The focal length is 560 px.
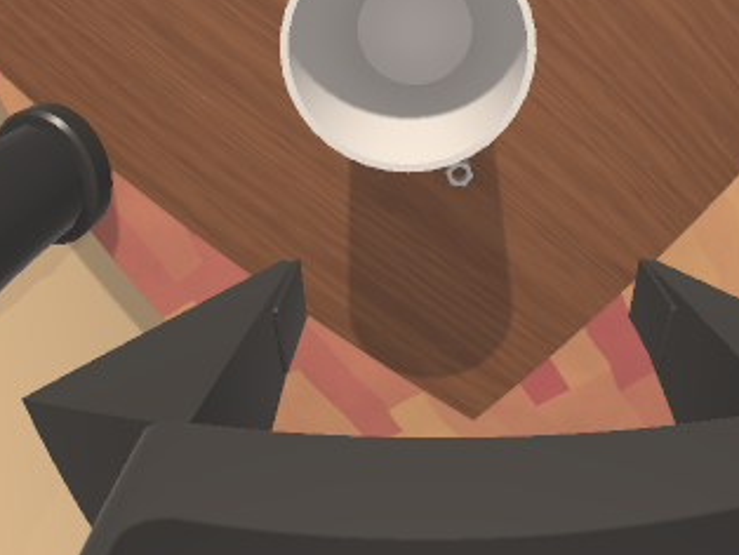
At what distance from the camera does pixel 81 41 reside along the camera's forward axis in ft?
0.924

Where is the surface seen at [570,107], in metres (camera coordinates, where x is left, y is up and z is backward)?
(-0.106, 0.089, -0.274)

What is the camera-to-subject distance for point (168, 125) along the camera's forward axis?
303 millimetres

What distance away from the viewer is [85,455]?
82 millimetres

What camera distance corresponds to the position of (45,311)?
0.575 metres

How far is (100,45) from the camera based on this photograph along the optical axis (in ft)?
0.927

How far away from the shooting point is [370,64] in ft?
0.888

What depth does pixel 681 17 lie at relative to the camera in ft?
0.791

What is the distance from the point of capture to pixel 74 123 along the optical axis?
0.296 meters

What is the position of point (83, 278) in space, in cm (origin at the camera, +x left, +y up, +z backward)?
(35.9, -1.0, -64.8)
